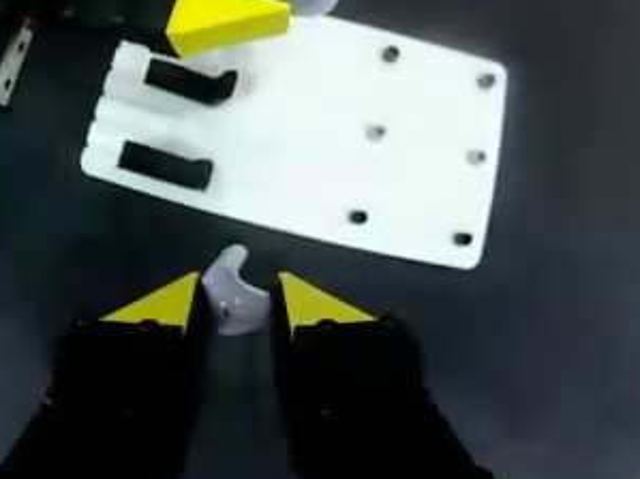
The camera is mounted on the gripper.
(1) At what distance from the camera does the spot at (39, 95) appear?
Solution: 282 millimeters
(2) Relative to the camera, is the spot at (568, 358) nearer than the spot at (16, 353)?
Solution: No
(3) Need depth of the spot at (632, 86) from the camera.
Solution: 334 millimeters
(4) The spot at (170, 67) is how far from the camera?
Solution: 269 millimeters
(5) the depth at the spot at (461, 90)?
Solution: 310 millimeters
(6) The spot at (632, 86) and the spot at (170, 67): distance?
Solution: 401 millimeters
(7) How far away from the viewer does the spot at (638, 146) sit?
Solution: 336 millimeters
